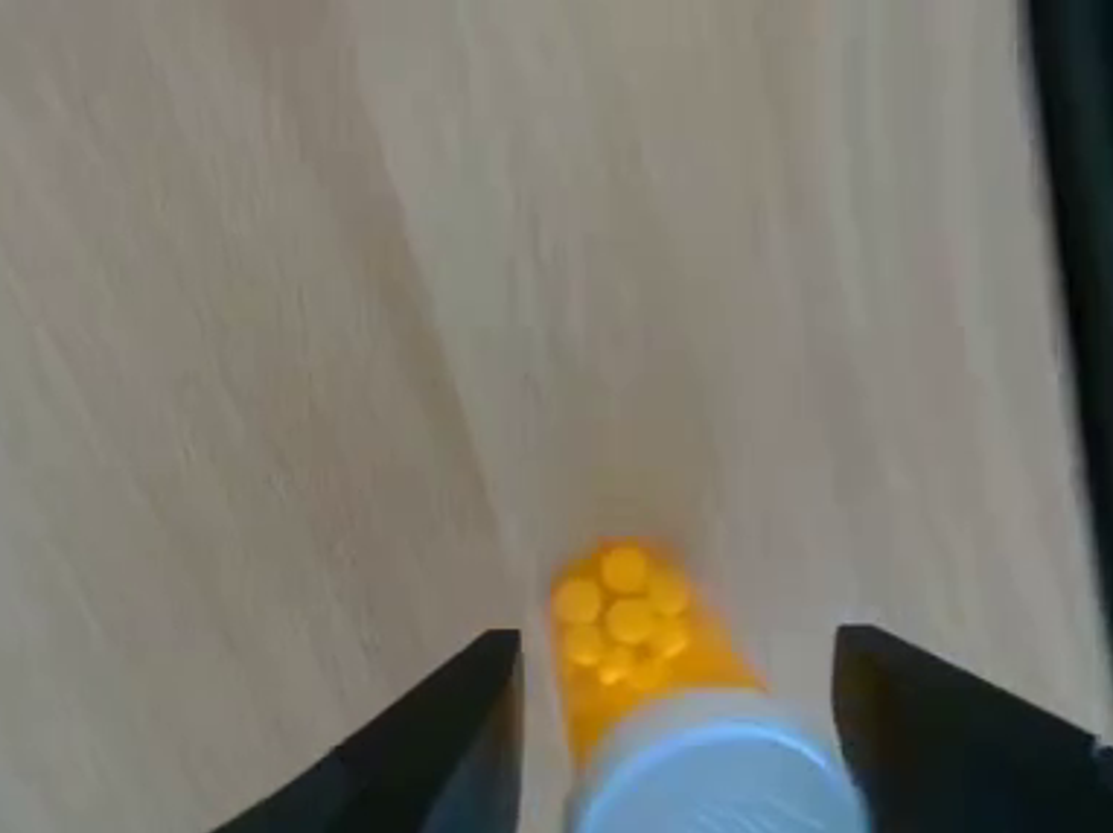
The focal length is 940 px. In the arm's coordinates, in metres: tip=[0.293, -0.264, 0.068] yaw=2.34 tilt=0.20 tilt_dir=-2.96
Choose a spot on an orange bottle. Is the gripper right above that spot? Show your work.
Orange bottle: at (662, 761)
Going straight down, the gripper lands at: (681, 681)
Error right in the picture ≈ -0.006 m
Error up in the picture ≈ 0.001 m
Picture right, in the arm's axes = (cos(yaw), sin(yaw)) = (cos(2.34), sin(2.34)) = (-0.696, 0.718)
Picture up, in the arm's axes = (-sin(yaw), cos(yaw)) = (-0.718, -0.696)
Move = error right × picture right + error up × picture up = -0.006 × (-0.696, 0.718) + 0.001 × (-0.718, -0.696) = (0.003, -0.005) m
Goal = tip + move = (0.293, -0.264) + (0.003, -0.005) = (0.296, -0.269) m
Length of the move = √(0.003² + (-0.005)²) = 0.006 m
Lined up (within 0.02 m)? 0.006 < 0.02, so yes
